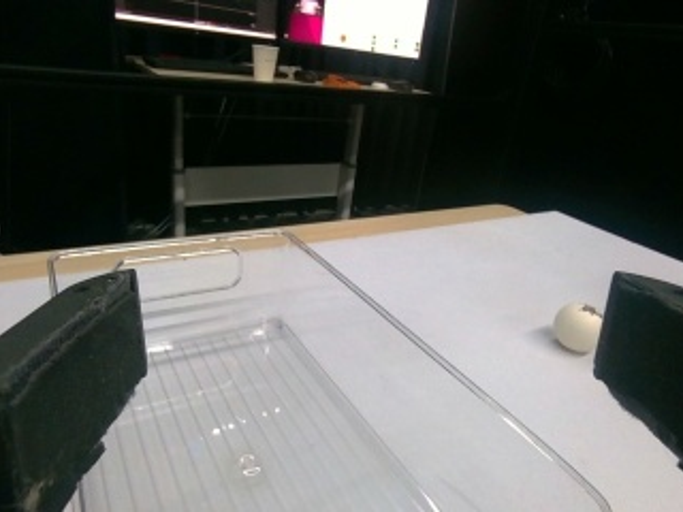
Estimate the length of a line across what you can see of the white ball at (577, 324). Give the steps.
True size ≈ 3.6 cm
Opposite edges: (570, 347), (584, 305)
Size in the image = √((584 − 570)² + (347 − 305)²) = 44 px
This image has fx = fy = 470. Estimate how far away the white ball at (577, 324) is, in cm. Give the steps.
Distance = focal length × true size / size in the image = 470 × 3.6 / 44 = 38.5 cm
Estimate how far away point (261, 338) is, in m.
0.35
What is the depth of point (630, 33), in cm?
90.3
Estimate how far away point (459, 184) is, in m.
1.49
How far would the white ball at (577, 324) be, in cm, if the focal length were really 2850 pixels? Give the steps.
Distance = focal length × true size / size in the image = 2850 × 3.6 / 44 = 233.2 cm
